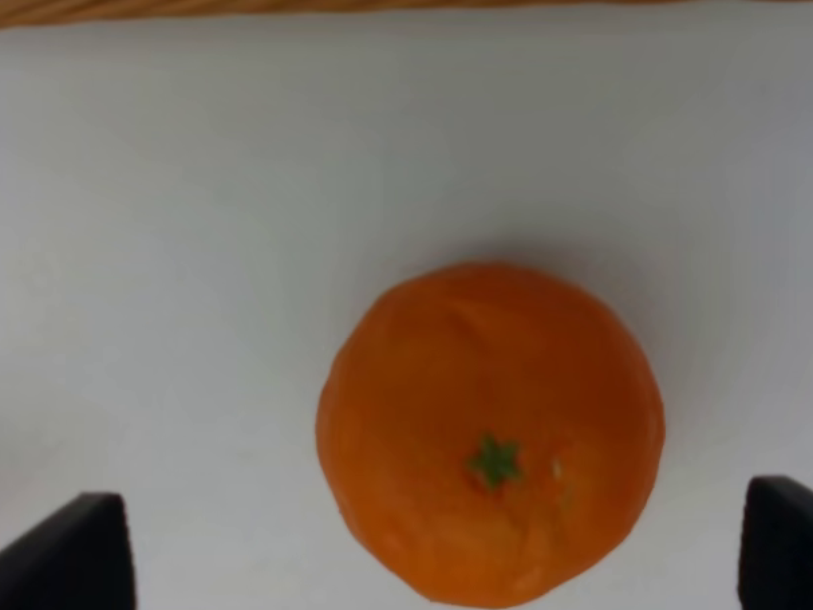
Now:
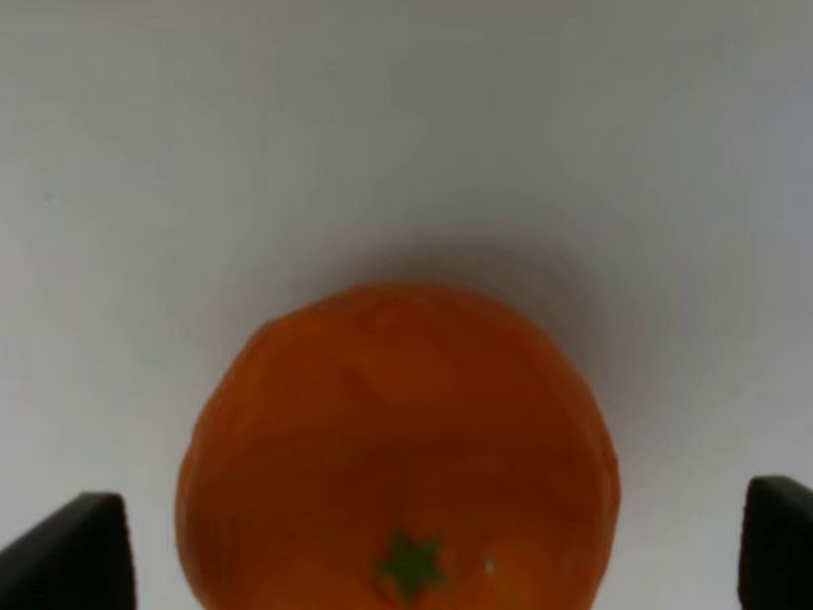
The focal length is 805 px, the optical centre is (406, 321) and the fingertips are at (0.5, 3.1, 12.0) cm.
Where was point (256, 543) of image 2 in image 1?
[374, 440]
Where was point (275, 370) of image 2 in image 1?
[395, 316]
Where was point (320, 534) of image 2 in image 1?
[425, 436]
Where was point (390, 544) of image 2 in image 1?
[480, 446]
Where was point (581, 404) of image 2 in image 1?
[636, 356]
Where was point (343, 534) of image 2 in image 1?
[442, 437]
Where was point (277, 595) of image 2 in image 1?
[388, 481]
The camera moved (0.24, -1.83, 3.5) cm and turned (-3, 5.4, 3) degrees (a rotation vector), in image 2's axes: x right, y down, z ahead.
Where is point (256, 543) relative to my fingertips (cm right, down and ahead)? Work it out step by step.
In image 1: (374, 440)
Lens distortion: small
Corrected for the turn = (374, 440) rotated by (3, -5.4, -3) degrees = (303, 401)
Parallax in y = 401 - 543 = -142 px
Pixels from centre = 401 - 321 = 80 px
Depth = (focal length · move down - pixels from centre · move ahead) / parallax = (805 · (-1.83) - 80 · 3.5) / (-142) = (-1473.15 - 280) / (-142) = -1753.15 / (-142) = 12.3 cm
Right of the camera = (x - centre x) · depth / focal length = (256 - 406) · 12.3 / 805 = -2.3 cm
Down from the camera = (y - centre y) · depth / focal length = (543 - 321) · 12.3 / 805 = 3.4 cm
From the fingertips = (right, down, depth) - fingertips = (-2.3, 3.4, 12.3) - (0.5, 3.1, 12.0) = (-2.8, 0.3, 0.3) cm
Between the fingers? maybe
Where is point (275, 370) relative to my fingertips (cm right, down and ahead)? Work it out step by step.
In image 1: (395, 316)
Lens distortion: small
Corrected for the turn = (395, 316) rotated by (3, -5.4, -3) degrees = (317, 276)
Parallax in y = 276 - 370 = -94 px
Pixels from centre = 276 - 321 = -45 px
Depth = (focal length · move down - pixels from centre · move ahead) / parallax = (805 · (-1.83) - (-45) · 3.5) / (-94) = (-1473.15 - (-157.5)) / (-94) = -1315.65 / (-94) = 14.0 cm
Right of the camera = (x - centre x) · depth / focal length = (275 - 406) · 14.0 / 805 = -2.3 cm
Down from the camera = (y - centre y) · depth / focal length = (370 - 321) · 14.0 / 805 = 0.9 cm
From the fingertips = (right, down, depth) - fingertips = (-2.3, 0.9, 14.0) - (0.5, 3.1, 12.0) = (-2.8, -2.2, 2.0) cm
Between the fingers? no
